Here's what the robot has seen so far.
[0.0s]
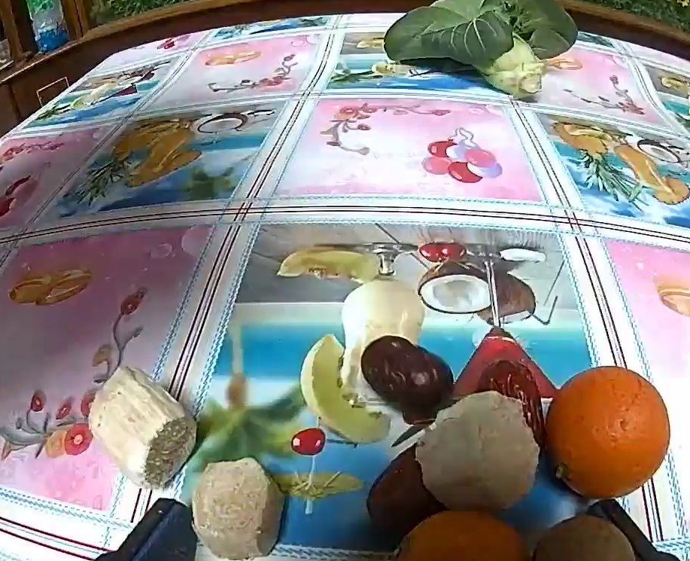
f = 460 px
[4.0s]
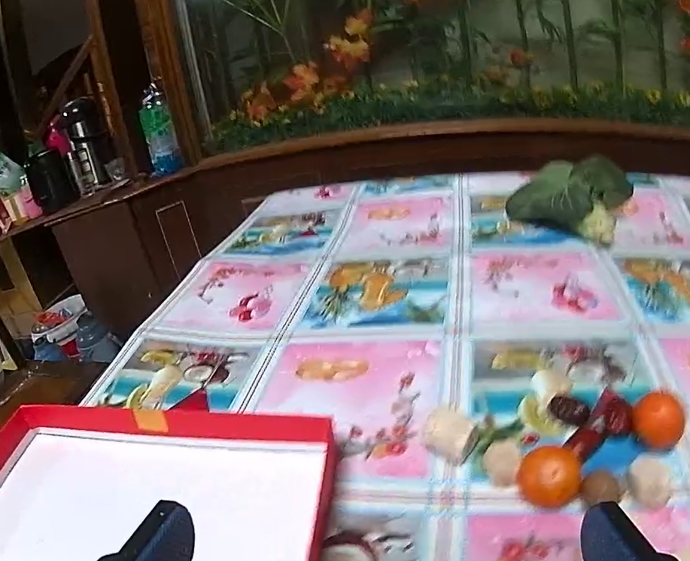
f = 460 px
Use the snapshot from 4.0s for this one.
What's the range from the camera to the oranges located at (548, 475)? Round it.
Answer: roughly 19 centimeters
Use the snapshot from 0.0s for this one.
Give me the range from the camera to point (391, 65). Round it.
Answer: roughly 36 centimeters
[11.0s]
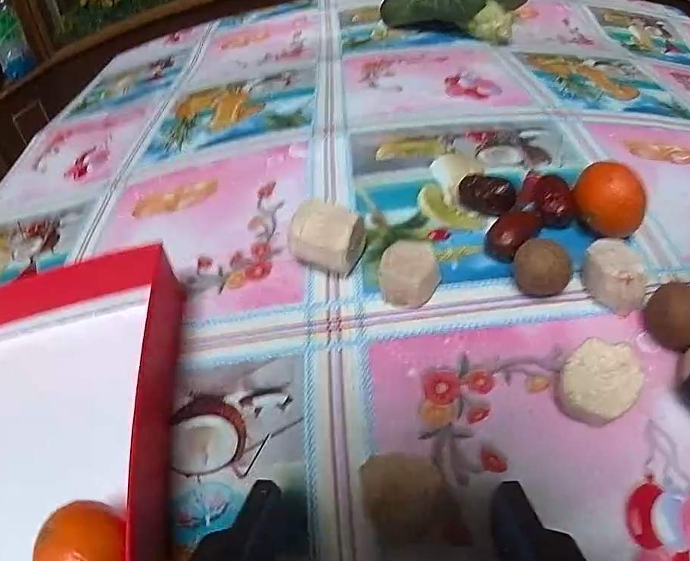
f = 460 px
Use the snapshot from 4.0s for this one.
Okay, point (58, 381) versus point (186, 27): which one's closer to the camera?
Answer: point (58, 381)
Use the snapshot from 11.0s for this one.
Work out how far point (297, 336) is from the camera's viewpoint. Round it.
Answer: roughly 17 centimeters
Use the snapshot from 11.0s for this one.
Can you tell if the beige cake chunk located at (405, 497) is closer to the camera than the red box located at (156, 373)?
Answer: yes
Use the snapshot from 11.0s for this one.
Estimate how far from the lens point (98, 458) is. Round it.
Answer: roughly 14 centimeters
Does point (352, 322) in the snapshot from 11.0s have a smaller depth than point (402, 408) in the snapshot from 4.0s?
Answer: yes
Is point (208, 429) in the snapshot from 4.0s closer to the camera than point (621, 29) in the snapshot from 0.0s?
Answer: yes
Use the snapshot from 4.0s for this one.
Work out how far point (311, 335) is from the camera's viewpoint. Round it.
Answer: roughly 37 centimeters
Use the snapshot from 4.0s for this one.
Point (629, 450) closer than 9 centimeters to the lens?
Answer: no
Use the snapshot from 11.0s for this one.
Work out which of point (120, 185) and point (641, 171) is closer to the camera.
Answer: point (641, 171)
